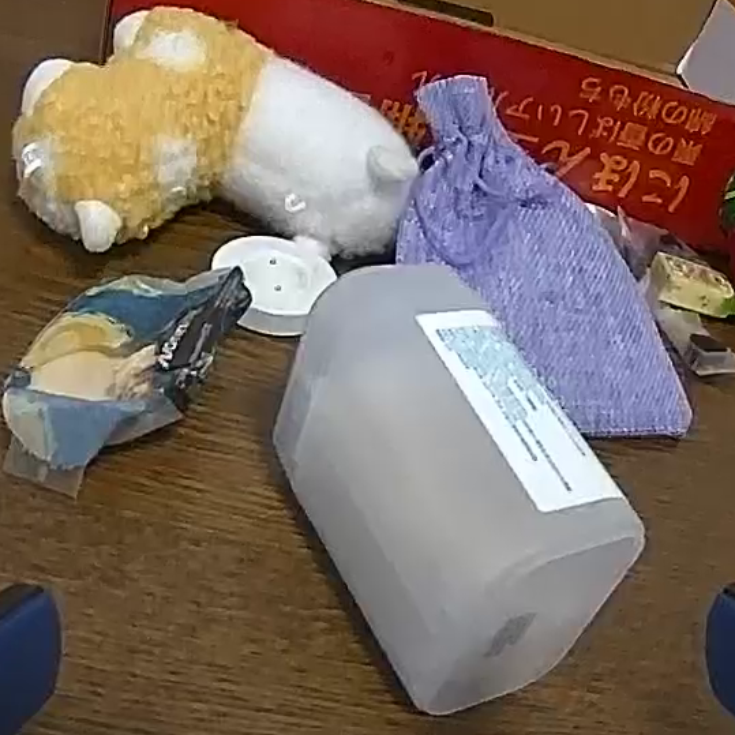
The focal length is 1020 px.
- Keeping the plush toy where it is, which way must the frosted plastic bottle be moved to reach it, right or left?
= left
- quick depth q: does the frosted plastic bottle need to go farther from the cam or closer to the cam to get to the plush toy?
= farther
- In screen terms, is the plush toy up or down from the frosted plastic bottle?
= up
